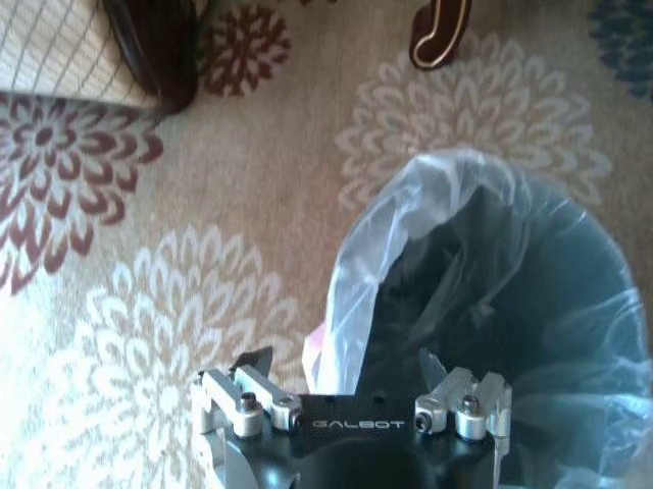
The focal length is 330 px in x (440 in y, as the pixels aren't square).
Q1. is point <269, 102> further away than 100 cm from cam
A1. no

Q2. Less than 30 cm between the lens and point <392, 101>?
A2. no

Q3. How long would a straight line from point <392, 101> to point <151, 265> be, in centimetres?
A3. 54.3 cm

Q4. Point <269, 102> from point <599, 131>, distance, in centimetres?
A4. 65.3 cm

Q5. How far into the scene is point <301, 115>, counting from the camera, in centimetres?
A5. 71.7 cm

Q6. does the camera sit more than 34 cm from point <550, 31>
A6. yes

